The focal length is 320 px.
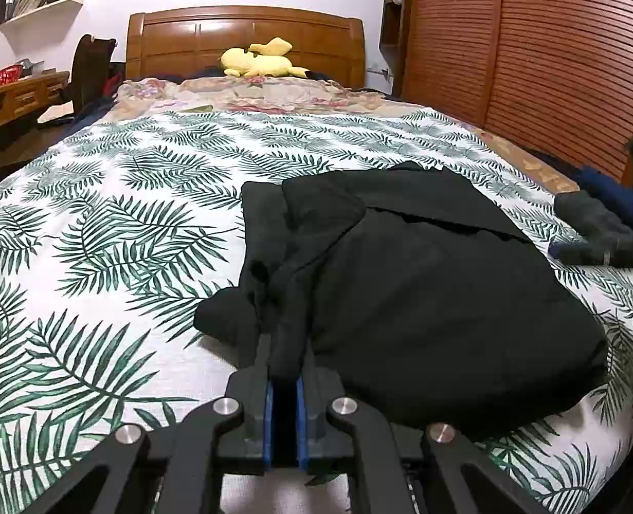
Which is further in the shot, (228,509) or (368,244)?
(368,244)

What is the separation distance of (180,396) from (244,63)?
171.4 centimetres

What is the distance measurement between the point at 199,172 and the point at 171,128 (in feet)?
1.151

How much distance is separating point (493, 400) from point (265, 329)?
0.116m

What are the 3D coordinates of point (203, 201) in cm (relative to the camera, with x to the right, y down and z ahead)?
(-13.3, -6.7, 35.7)

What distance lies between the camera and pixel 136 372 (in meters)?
0.151

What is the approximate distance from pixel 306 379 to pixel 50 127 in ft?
5.268

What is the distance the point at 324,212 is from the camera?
0.656 feet

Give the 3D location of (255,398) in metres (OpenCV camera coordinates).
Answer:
(-0.017, 0.040, 0.082)

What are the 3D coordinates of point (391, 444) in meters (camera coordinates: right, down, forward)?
(0.019, 0.043, 0.063)

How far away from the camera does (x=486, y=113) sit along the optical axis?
1077mm

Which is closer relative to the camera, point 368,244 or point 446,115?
point 368,244

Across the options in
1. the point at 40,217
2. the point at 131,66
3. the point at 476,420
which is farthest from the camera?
the point at 131,66

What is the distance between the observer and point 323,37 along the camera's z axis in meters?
1.644

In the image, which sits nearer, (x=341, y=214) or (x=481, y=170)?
(x=341, y=214)

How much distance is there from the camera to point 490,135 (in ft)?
2.734

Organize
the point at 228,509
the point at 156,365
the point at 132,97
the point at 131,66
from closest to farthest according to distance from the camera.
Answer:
the point at 228,509, the point at 156,365, the point at 132,97, the point at 131,66

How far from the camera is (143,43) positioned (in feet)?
4.334

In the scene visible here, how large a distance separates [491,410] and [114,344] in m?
0.220

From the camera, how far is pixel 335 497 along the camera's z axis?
106 millimetres

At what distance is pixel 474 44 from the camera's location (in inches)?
40.57

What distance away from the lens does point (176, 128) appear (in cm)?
66.9

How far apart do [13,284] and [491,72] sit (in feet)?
4.915
